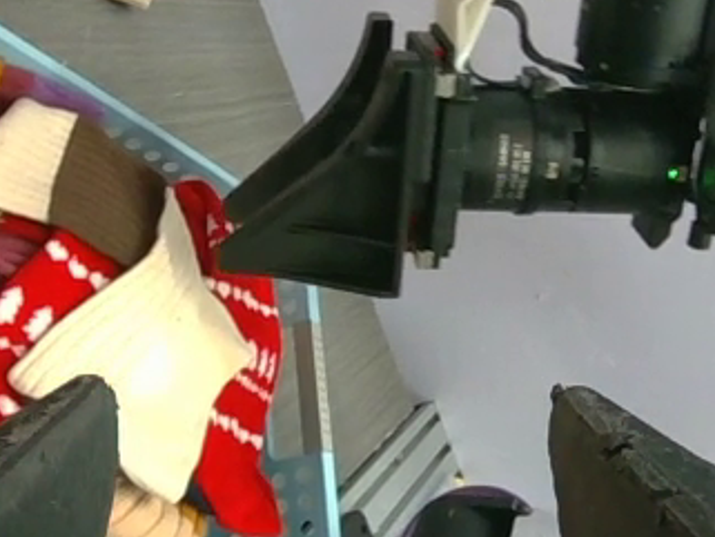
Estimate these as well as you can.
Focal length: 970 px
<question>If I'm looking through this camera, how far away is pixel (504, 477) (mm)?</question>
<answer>903 mm.</answer>
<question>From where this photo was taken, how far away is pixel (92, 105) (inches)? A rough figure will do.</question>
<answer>18 in.</answer>
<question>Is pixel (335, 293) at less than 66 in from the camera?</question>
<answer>Yes.</answer>
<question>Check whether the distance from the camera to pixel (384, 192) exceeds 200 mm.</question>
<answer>Yes.</answer>
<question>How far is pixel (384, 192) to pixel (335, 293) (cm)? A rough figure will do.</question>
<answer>41 cm.</answer>
